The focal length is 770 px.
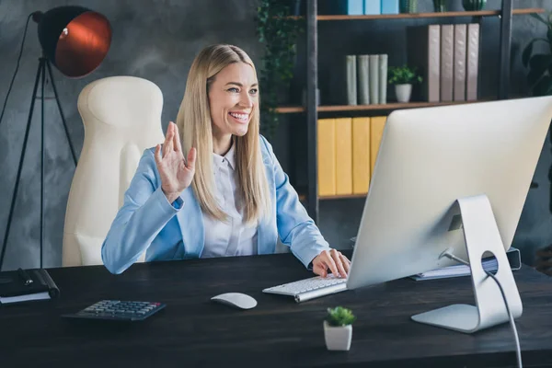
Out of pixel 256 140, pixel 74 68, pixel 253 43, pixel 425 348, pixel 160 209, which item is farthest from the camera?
pixel 253 43

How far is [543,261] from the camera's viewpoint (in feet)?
12.7

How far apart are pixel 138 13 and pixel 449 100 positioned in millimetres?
1536

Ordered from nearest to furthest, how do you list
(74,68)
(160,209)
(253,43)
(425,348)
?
(425,348) → (160,209) → (74,68) → (253,43)

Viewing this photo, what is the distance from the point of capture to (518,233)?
13.8 ft

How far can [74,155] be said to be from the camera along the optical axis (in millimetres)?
3412

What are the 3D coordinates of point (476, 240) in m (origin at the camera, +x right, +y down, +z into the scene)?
(0.40, 0.11, 1.55)

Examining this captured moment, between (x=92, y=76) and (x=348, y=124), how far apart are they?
1222 mm

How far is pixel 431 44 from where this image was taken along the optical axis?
140 inches

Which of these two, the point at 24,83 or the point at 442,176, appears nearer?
the point at 442,176

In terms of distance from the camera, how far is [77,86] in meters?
3.60

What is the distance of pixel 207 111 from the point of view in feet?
7.40

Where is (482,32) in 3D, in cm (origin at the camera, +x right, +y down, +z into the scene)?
(106, -78, 394)

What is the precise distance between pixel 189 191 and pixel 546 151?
2578 mm

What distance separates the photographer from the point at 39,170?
3631 mm

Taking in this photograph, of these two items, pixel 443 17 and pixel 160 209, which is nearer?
pixel 160 209

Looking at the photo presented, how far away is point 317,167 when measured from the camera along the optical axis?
140 inches

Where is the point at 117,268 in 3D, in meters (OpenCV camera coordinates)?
(-0.41, 0.22, 1.96)

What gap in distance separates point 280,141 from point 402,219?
238cm

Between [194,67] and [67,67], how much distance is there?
0.93 meters

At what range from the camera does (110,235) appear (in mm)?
2006

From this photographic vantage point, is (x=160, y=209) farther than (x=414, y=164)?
Yes

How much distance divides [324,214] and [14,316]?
252cm
